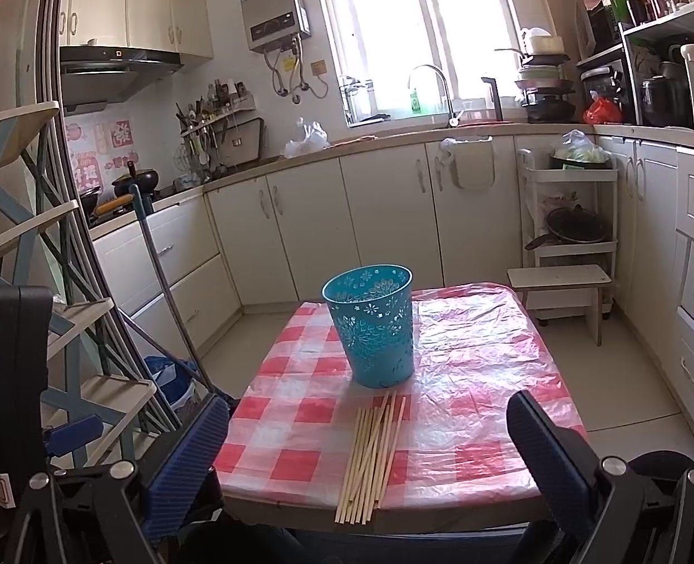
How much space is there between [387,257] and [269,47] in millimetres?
1455

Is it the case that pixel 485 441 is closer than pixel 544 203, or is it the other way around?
pixel 485 441

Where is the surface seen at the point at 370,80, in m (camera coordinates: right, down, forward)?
(0.119, -1.172, 1.738)

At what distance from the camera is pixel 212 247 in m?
1.710

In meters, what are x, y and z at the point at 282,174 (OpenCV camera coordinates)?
(-0.298, -0.496, 1.508)

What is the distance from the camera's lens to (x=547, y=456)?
76 millimetres

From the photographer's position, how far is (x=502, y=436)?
35.5 cm

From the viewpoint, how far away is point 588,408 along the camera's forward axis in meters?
0.772

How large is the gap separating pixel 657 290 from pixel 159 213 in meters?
1.934

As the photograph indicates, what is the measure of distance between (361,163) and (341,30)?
3.401ft

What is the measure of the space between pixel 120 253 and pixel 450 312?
1.204 m

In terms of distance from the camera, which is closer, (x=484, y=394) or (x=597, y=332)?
(x=484, y=394)

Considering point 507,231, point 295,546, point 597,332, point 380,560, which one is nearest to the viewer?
point 295,546

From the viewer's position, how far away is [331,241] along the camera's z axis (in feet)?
5.198

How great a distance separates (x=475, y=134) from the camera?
3.975ft

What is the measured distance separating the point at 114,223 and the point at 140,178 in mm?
461

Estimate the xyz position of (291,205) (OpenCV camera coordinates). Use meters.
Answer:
(-0.262, -0.357, 1.560)

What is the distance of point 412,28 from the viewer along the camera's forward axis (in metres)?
1.550

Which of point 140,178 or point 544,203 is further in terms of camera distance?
point 140,178

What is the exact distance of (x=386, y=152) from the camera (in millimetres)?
1353

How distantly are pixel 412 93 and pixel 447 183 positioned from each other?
74.7cm

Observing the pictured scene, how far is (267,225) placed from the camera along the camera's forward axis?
1.636 m

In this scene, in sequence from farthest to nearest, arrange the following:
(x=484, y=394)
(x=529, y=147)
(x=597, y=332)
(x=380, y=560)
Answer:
(x=529, y=147)
(x=597, y=332)
(x=380, y=560)
(x=484, y=394)
